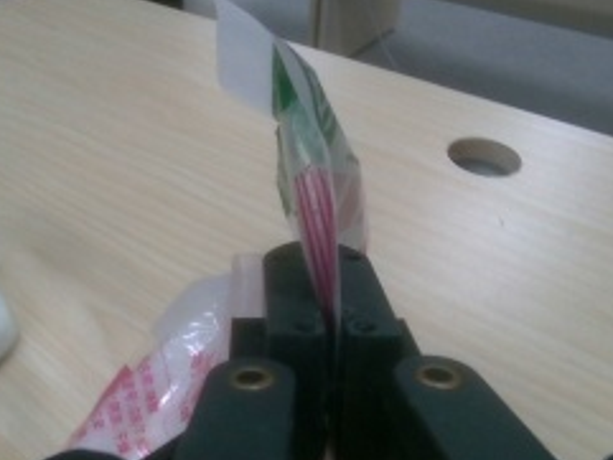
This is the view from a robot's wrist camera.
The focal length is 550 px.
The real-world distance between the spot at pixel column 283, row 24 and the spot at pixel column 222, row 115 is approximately 210.4cm.
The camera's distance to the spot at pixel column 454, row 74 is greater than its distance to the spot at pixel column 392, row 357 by 201.3cm.
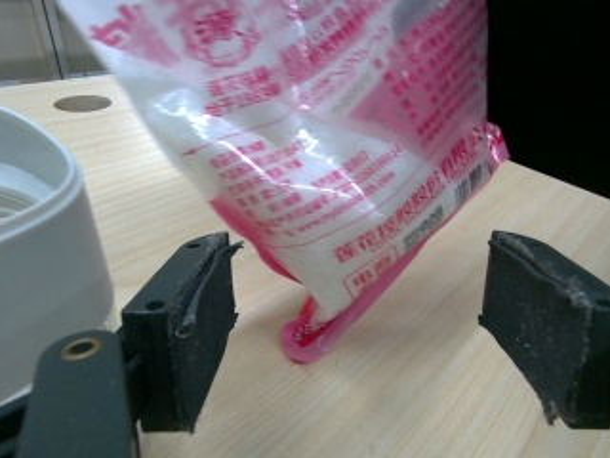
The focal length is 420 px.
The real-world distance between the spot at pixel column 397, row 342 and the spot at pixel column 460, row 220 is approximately 13.2cm.
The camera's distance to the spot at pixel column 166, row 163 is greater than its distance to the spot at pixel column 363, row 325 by 12.3cm.
